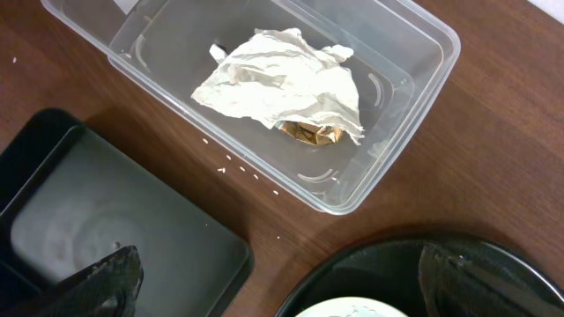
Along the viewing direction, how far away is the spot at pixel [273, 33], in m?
approx. 0.307 m
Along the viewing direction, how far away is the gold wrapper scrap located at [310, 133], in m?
approx. 0.300 m
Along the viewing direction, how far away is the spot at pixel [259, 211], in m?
approx. 0.321 m
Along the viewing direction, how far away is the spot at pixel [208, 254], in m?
approx. 0.313 m
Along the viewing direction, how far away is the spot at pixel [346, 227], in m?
approx. 0.321 m
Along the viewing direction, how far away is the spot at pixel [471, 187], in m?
approx. 0.328 m
